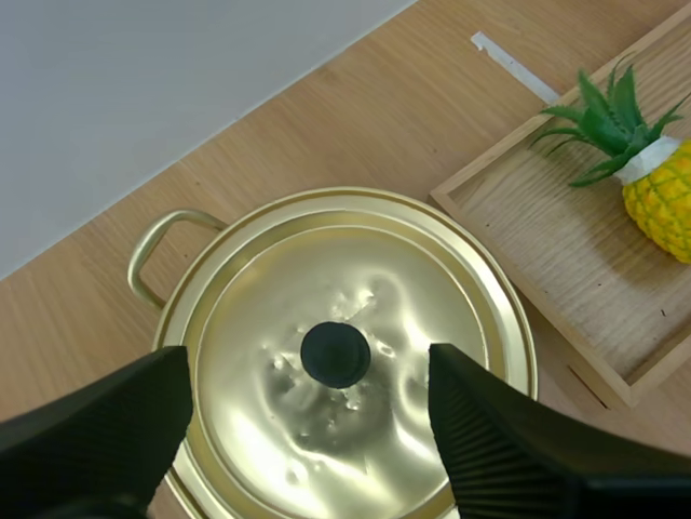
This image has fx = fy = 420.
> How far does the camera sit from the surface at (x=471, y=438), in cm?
Around 8.4 centimeters
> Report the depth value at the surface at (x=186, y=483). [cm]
Around 17.3 centimeters
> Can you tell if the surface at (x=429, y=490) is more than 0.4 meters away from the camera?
No
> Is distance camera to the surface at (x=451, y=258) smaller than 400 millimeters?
Yes
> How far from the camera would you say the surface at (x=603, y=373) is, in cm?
Around 22.0 centimeters
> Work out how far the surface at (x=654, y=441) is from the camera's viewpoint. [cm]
Around 23.0 centimeters
